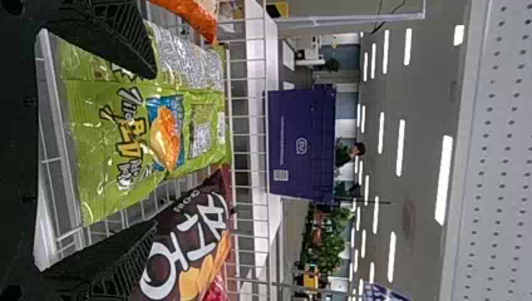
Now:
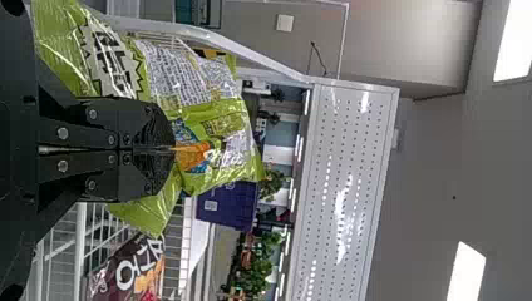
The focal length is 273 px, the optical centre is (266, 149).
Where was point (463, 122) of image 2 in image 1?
out of view
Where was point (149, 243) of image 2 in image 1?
[202, 213]
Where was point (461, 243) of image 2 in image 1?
out of view
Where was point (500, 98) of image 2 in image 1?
out of view
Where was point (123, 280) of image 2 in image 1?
[153, 281]
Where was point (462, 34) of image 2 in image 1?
out of view
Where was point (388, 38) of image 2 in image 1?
out of view
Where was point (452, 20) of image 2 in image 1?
out of view
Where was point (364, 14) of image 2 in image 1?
out of view
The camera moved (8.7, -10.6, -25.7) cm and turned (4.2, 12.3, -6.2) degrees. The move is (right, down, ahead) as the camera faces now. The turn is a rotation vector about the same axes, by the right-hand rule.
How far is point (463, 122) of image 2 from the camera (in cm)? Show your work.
Match in image 1: out of view, so can't triangulate
Estimated depth ~ 217.5 cm
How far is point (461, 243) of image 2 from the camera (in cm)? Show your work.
Match in image 1: out of view, so can't triangulate
Estimated depth ~ 201.6 cm
